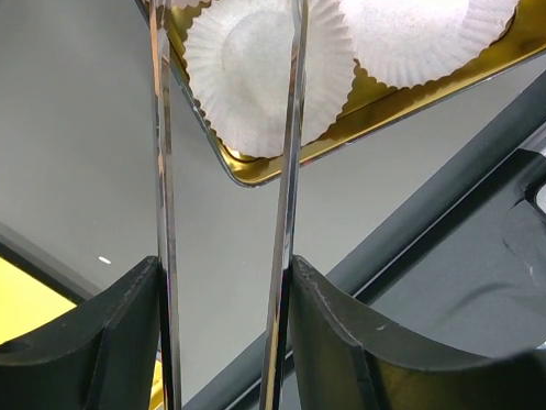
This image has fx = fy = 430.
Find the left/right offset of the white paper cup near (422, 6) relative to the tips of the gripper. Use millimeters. It comes to 96 millimeters to the right.
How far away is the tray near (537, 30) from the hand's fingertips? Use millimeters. Estimated at 187 millimeters.
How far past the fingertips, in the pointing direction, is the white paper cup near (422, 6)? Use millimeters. The white paper cup near (422, 6) is 130 millimeters ahead.
